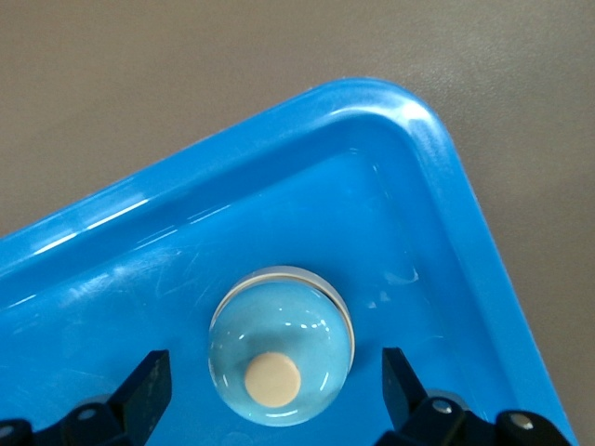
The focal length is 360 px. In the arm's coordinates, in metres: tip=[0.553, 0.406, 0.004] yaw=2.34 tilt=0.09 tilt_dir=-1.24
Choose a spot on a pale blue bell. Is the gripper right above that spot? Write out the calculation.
Pale blue bell: at (279, 346)
Going straight down, the gripper lands at: (275, 355)
Gap right in the image ≈ 0.005 m
Gap up in the image ≈ 0.018 m
Image right, in the arm's axes = (cos(yaw), sin(yaw)) = (cos(2.34), sin(2.34)) = (-0.696, 0.718)
Image up, in the arm's axes = (-sin(yaw), cos(yaw)) = (-0.718, -0.696)
Move = gap right × image right + gap up × image up = 0.005 × (-0.696, 0.718) + 0.018 × (-0.718, -0.696) = (-0.016, -0.009) m
Goal = tip + move = (0.553, 0.406) + (-0.016, -0.009) = (0.537, 0.397) m
Length of the move = √((-0.016)² + (-0.009)²) = 0.018 m
Lined up (within 0.02 m)? 0.018 < 0.02, so yes
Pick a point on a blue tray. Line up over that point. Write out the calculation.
Blue tray: at (121, 251)
Going straight down, the gripper lands at: (275, 355)
Gap right in the image ≈ -0.072 m
Gap up in the image ≈ 0.048 m
Image right, in the arm's axes = (cos(yaw), sin(yaw)) = (cos(2.34), sin(2.34)) = (-0.696, 0.718)
Image up, in the arm's axes = (-sin(yaw), cos(yaw)) = (-0.718, -0.696)
Move = gap right × image right + gap up × image up = -0.072 × (-0.696, 0.718) + 0.048 × (-0.718, -0.696) = (0.016, -0.085) m
Goal = tip + move = (0.553, 0.406) + (0.016, -0.085) = (0.569, 0.321) m
Length of the move = √(0.016² + (-0.085)²) = 0.086 m
Lined up already (within 0.02 m)? 0.086 ≥ 0.02, so no
